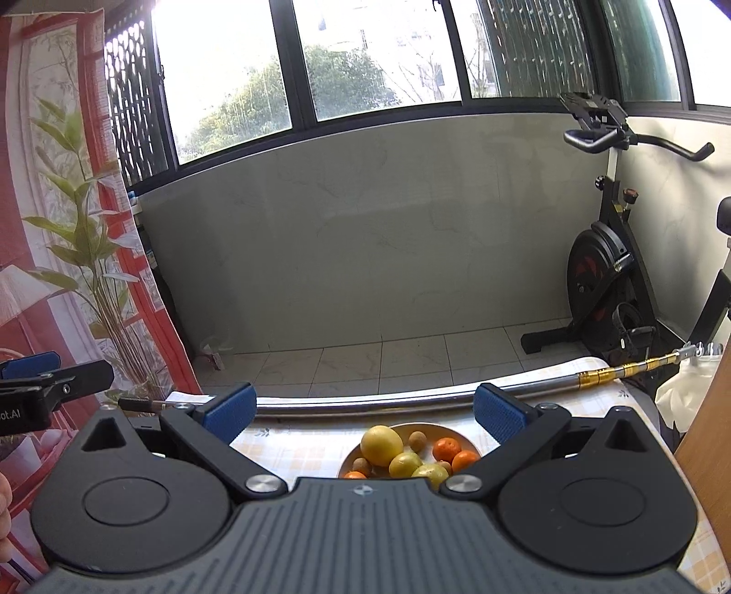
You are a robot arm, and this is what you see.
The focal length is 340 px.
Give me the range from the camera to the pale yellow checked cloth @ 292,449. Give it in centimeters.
Looks like 50.3 centimeters.
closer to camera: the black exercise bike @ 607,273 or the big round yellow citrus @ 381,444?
Going with the big round yellow citrus.
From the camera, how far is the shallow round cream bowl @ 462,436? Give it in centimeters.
That's 43.5 centimeters.
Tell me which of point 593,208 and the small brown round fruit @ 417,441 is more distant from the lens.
Point 593,208 is further.
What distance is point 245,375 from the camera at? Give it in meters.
About 1.575 meters from the camera.
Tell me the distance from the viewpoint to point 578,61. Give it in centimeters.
110.7 centimeters from the camera.
